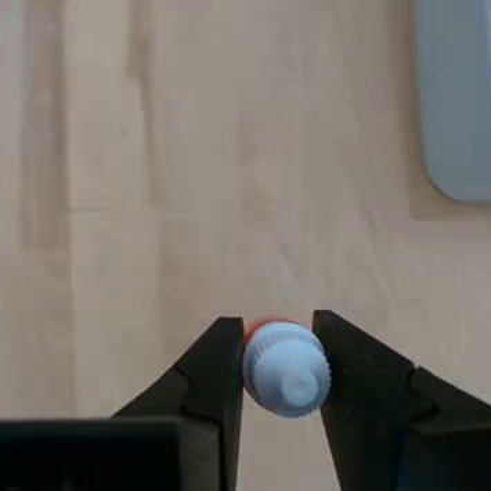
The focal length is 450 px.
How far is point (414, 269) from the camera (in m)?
0.24
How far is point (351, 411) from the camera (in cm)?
7.7
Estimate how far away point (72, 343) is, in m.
0.24
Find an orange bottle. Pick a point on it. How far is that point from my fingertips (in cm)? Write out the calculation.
Where the fingertips would meet: at (277, 326), depth ≈ 10.9 cm
Orange bottle: at (282, 374), depth ≈ 8.5 cm
Ahead = object depth − fingertip depth = 8.5 − 10.9 = -2.4 cm
Right of the fingertips ≈ -0.1 cm
Down from the fingertips ≈ 0.5 cm
Straight-line distance = √(ahead² + right² + down²) = √((-2.4)² + (-0.1)² + 0.5²) = 2.5 cm
